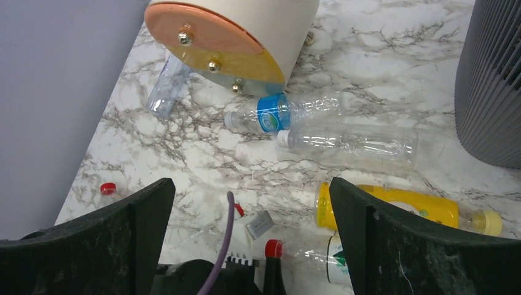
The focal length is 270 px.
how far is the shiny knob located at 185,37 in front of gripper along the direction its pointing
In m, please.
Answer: 0.275 metres
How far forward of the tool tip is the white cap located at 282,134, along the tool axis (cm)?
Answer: 22.5 centimetres
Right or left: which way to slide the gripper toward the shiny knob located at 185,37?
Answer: Left
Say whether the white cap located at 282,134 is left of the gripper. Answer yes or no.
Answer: No
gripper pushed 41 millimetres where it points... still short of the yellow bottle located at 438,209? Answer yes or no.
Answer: Yes
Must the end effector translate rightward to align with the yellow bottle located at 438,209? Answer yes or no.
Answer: Yes
